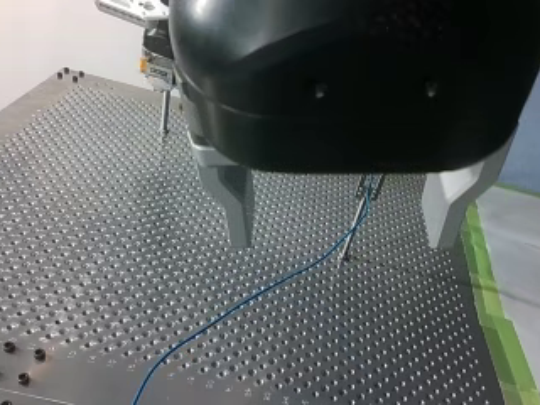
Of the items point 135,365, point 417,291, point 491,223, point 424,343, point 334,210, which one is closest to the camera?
point 135,365

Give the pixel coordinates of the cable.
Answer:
(260, 292)

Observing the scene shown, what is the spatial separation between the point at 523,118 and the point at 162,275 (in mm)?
1038

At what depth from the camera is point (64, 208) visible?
2.322 ft

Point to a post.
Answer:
(355, 228)

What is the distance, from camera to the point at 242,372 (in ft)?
1.774

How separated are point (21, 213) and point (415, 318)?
530mm

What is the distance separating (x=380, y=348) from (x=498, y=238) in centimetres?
39.8

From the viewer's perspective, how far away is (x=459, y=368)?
60.4 centimetres

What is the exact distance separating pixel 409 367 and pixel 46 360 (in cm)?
39.1

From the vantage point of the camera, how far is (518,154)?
3.916ft

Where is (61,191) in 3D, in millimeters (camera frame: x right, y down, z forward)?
(-289, -15, 736)

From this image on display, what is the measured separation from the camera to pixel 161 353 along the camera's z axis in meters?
0.542

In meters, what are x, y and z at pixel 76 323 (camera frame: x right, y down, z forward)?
(-0.204, 0.128, 0.554)

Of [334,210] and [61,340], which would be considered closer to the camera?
[61,340]

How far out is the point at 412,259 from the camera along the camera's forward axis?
2.531 ft

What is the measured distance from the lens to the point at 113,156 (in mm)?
843

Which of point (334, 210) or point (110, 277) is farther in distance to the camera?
point (334, 210)

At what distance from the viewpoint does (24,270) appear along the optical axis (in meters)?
0.601
